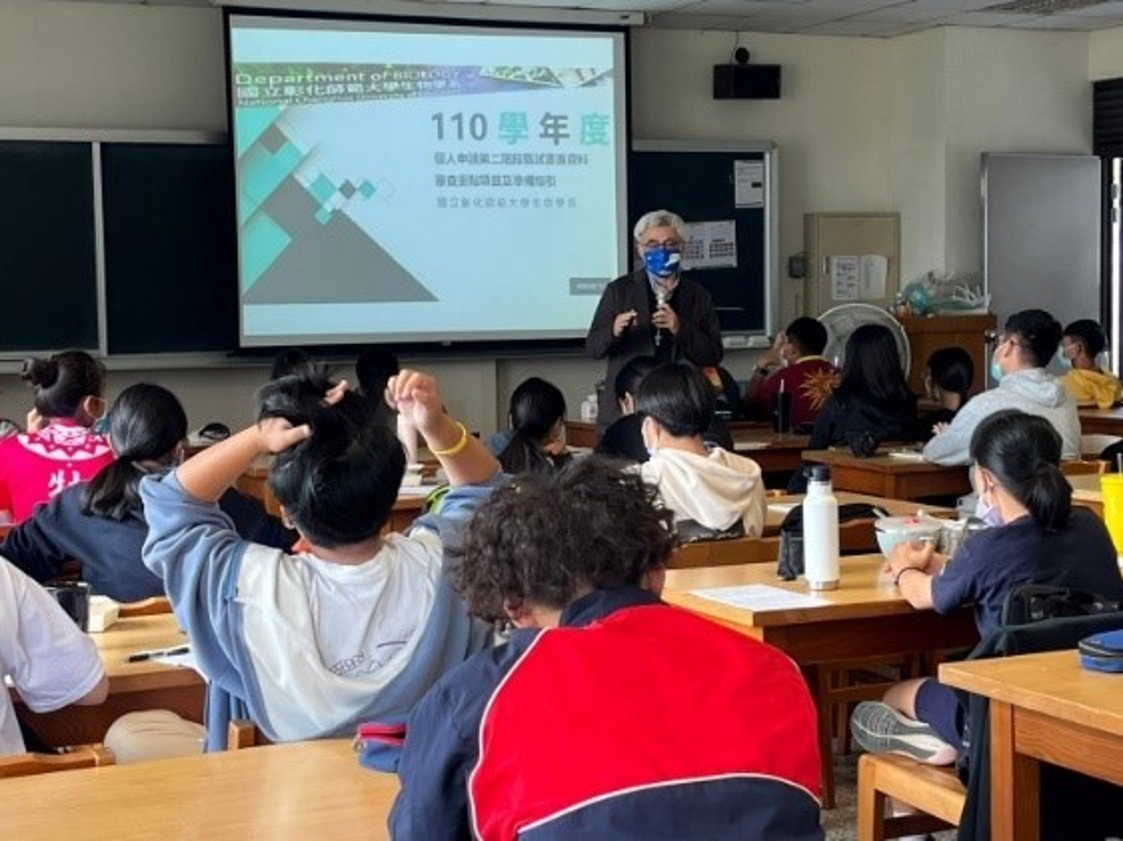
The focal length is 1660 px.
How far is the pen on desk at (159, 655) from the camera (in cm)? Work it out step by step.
Endpoints: (127, 659), (190, 649)
Actual span ≈ 11.9 cm
Apparent span = √((190 − 127)² + (659 − 649)²) = 64 px
Distance = focal length × actual span ÷ apparent span = 1660 × 11.9 ÷ 64 = 308.7 cm
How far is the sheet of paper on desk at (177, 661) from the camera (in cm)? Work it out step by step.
Endpoints: (155, 658), (200, 668)
Actual span ≈ 8.3 cm
Apparent span = √((200 − 155)² + (668 − 658)²) = 46 px
Distance = focal length × actual span ÷ apparent span = 1660 × 8.3 ÷ 46 = 299.5 cm
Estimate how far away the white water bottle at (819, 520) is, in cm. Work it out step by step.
Endpoints: (820, 464), (822, 591)
Actual span ≈ 27.0 cm
Apparent span = √((822 − 820)² + (591 − 464)²) = 127 px
Distance = focal length × actual span ÷ apparent span = 1660 × 27.0 ÷ 127 = 352.9 cm
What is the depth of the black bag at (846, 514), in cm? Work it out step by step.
Endpoints: (778, 575), (873, 504)
Actual span ≈ 26.8 cm
Apparent span = √((873 − 778)² + (575 − 504)²) = 119 px
Distance = focal length × actual span ÷ apparent span = 1660 × 26.8 ÷ 119 = 373.8 cm
